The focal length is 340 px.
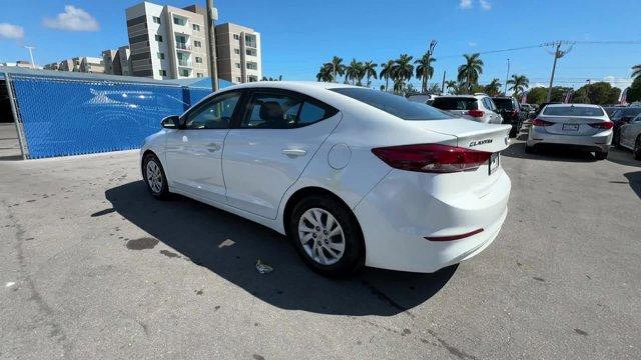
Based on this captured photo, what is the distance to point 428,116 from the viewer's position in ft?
9.72

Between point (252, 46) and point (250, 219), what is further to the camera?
point (252, 46)

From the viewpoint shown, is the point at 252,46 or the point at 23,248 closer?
the point at 23,248

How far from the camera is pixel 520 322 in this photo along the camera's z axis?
2.37 meters

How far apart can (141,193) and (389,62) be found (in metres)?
73.8

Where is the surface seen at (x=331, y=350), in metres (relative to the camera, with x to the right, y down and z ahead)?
(0.07, 1.07, 2.12)

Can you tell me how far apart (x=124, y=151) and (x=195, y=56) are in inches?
2517

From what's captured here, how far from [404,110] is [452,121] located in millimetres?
413

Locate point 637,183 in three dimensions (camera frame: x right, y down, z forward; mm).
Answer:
(5982, 66, 6371)

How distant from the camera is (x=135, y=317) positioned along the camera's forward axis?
7.82 feet

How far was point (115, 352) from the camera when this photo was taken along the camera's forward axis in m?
2.05

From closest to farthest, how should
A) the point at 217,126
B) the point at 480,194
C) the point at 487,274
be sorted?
the point at 480,194
the point at 487,274
the point at 217,126

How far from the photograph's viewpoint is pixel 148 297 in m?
2.61

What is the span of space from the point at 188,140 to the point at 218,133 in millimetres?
660

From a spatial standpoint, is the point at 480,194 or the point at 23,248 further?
the point at 23,248

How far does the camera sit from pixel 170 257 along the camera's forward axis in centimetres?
327

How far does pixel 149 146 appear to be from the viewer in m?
4.89

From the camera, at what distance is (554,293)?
274 centimetres

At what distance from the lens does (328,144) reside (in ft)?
8.77

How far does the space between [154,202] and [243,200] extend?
2.28 metres

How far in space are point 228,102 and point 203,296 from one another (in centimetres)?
209

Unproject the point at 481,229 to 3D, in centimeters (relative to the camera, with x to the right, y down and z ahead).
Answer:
(120, 37, 252)

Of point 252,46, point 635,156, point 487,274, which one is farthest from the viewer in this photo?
point 252,46
